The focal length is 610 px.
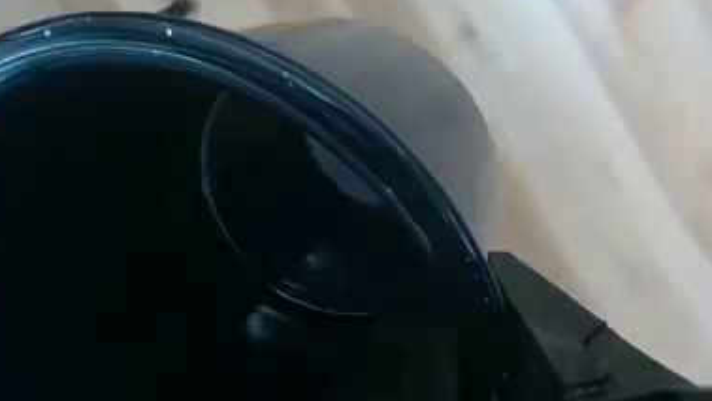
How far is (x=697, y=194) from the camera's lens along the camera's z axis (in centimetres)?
35.1

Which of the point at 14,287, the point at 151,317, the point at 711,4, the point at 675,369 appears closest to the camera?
the point at 14,287

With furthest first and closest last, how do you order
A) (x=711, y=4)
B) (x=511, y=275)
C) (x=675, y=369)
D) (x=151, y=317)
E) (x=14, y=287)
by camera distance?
(x=675, y=369) > (x=711, y=4) > (x=151, y=317) > (x=14, y=287) > (x=511, y=275)

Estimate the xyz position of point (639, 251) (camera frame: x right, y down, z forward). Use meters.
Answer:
(0.174, 0.031, 0.363)

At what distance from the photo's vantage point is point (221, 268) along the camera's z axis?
163mm

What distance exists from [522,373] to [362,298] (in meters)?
0.084

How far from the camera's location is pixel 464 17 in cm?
36.9

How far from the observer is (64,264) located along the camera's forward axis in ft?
0.437

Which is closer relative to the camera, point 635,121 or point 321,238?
point 321,238

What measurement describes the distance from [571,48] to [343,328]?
0.878 feet

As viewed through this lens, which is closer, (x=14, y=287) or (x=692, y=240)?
(x=14, y=287)

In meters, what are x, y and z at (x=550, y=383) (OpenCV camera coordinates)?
(0.021, 0.020, 0.066)

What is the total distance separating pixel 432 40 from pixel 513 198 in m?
0.111

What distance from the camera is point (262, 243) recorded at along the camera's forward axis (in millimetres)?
166

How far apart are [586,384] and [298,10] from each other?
0.366 meters

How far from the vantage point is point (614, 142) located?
0.358 meters

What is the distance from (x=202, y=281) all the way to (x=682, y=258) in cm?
31.1

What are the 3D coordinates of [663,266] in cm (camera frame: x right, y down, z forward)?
(18.9, 4.0, 36.1)

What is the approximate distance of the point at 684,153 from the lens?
0.350 m

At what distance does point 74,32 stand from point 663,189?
0.352 meters

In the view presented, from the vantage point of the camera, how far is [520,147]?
1.220ft

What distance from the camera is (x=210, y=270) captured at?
16.1 cm
